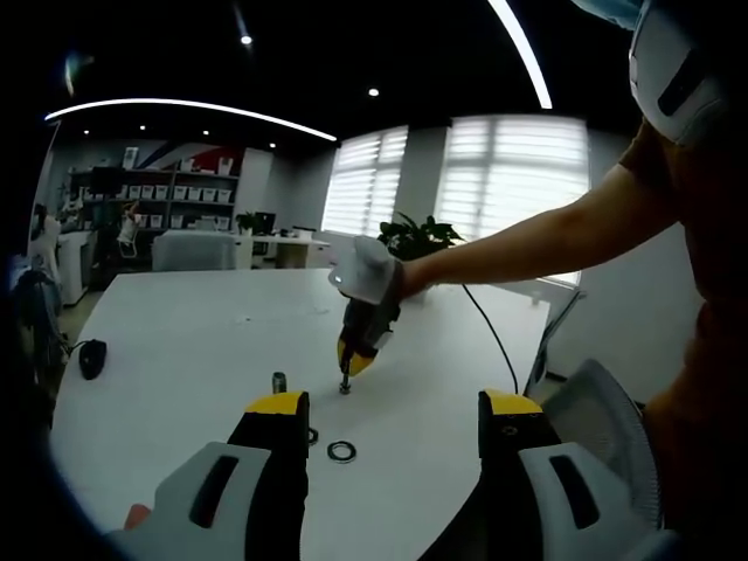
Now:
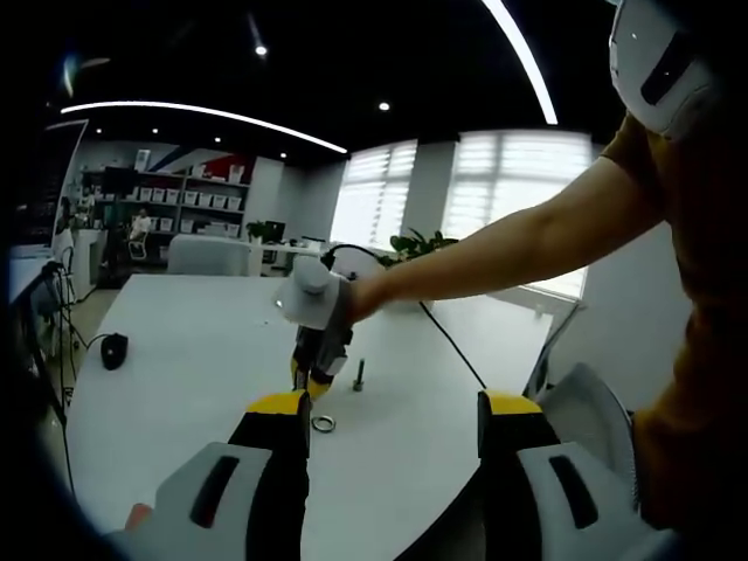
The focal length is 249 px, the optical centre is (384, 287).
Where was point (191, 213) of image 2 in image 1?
[180, 208]
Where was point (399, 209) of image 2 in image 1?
[390, 196]
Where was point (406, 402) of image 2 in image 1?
[397, 405]
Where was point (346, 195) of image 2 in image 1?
[337, 183]
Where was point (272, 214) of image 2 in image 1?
[262, 205]
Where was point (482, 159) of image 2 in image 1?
[474, 144]
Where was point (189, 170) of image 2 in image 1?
[178, 164]
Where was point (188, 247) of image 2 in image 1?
[178, 242]
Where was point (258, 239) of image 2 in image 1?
[249, 230]
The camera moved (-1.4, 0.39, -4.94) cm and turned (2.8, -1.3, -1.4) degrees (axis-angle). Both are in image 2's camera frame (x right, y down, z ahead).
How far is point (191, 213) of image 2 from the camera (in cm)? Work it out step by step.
Same point in image 1: (180, 208)
Lens distortion: too large to triangulate
Estimated depth ≈ 357.5 cm
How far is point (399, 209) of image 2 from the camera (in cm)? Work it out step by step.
Same point in image 1: (390, 196)
Lens distortion: small
Corrected for the turn = (390, 196) rotated by (-2.8, 1.3, 1.4) degrees = (398, 210)
Parallax in x = 398 - 399 = -1 px, too small to triangulate
Estimated depth ≈ 355.4 cm
